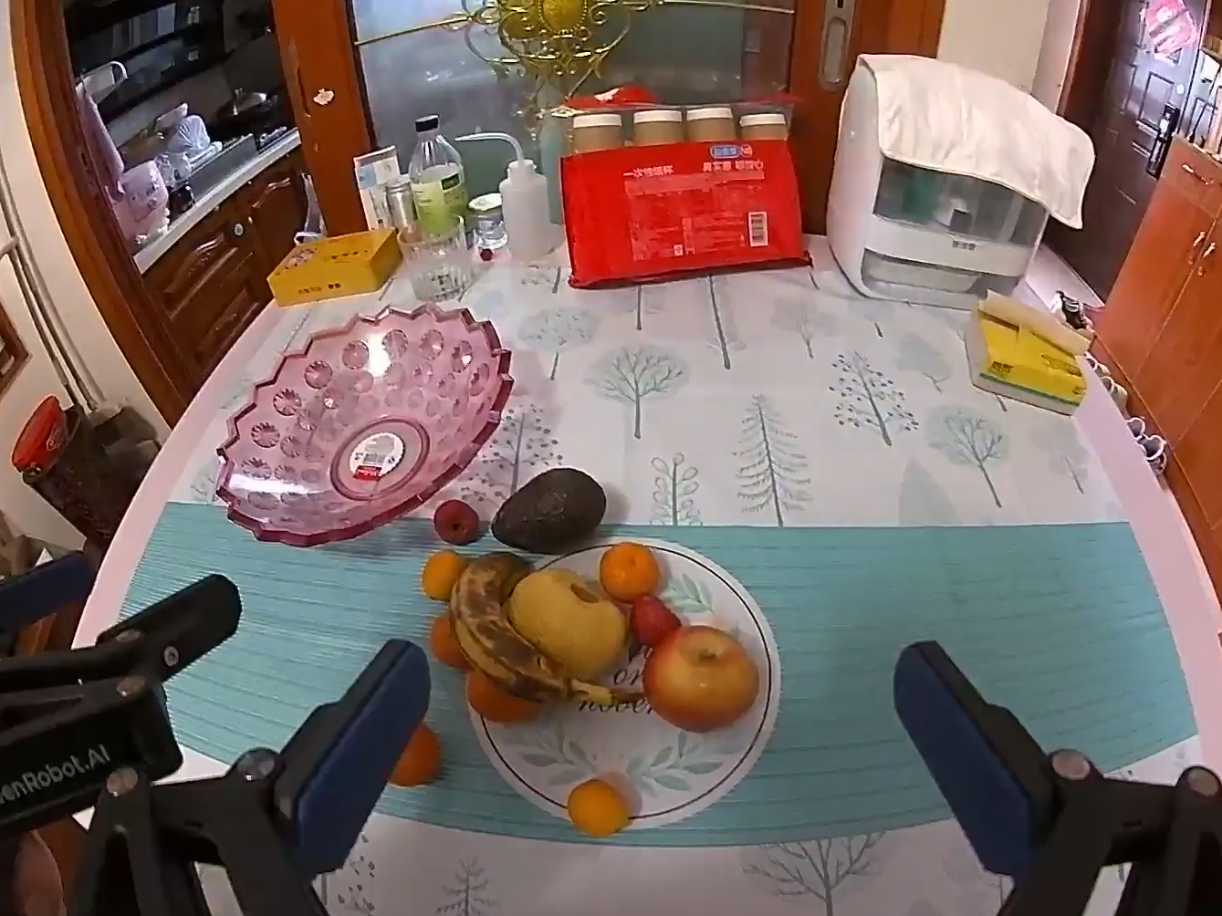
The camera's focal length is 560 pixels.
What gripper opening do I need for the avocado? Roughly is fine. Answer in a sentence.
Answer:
The estimated width of the avocado is 7 centimetres.
